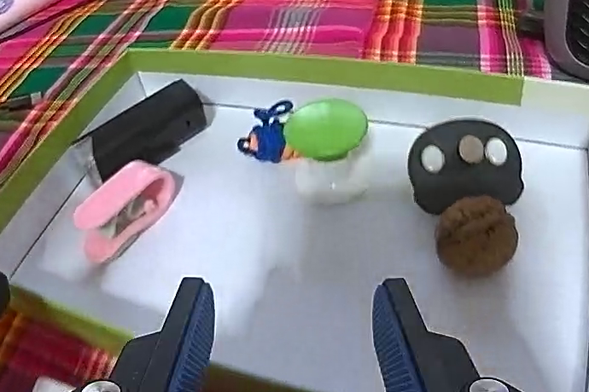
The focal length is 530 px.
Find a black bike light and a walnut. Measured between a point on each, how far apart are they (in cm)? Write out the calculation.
Black bike light: pixel (150, 125), depth ≈ 23.4 cm
Walnut: pixel (476, 236), depth ≈ 16.7 cm
Difference across the image ≈ 13.2 cm
Depth difference = 23.4 − 16.7 = 6.7 cm
Straight-line distance = √(difference across the image² + depth difference²) = √(13.2² + 6.7²) = 14.8 cm
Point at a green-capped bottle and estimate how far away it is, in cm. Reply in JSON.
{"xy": [326, 148], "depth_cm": 19.7}
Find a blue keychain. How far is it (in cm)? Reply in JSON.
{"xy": [261, 135], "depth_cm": 22.5}
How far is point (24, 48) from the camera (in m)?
0.383
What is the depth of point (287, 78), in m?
0.243
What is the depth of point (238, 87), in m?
0.257
